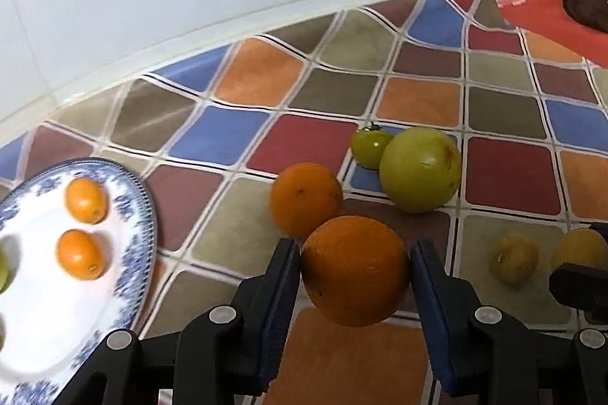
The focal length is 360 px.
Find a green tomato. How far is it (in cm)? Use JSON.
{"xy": [369, 142], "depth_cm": 22.7}
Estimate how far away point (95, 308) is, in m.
0.153
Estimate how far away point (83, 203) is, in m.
0.191
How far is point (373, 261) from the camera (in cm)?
11.3
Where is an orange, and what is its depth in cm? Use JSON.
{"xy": [353, 260], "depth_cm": 11.2}
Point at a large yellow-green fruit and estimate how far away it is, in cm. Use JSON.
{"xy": [421, 165], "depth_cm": 18.7}
